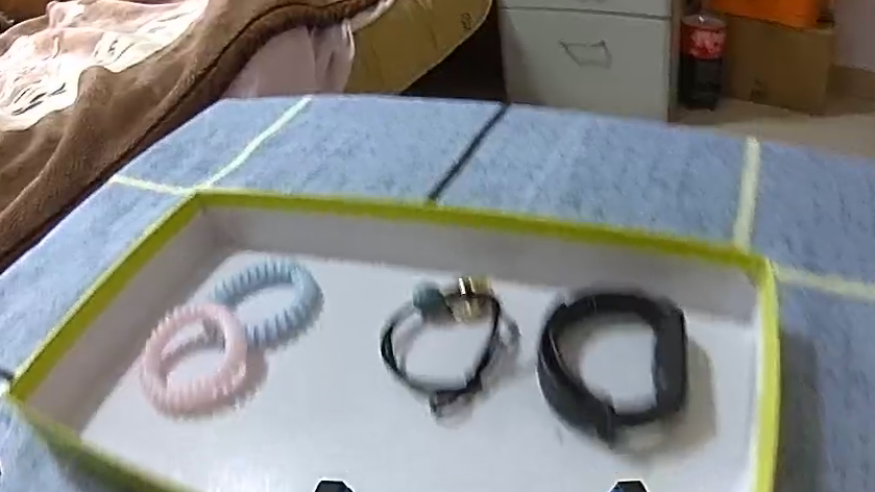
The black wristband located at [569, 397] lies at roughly 0.210 m from the camera.
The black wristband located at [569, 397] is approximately 0.050 m in width.
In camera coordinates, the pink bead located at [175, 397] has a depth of 0.240 m.
